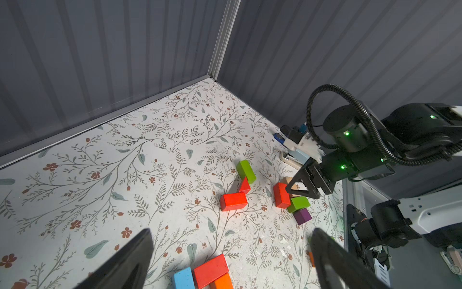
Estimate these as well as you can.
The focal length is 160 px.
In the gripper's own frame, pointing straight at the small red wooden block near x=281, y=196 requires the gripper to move down.
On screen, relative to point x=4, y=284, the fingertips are higher.
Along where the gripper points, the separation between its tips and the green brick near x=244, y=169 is 313 mm.
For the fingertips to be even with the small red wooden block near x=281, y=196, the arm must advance 272 mm.
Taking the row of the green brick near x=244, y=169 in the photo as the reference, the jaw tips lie below it.
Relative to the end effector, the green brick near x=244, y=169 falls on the right.
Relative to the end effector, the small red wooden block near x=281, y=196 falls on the right.
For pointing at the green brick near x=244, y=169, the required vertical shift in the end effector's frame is down.
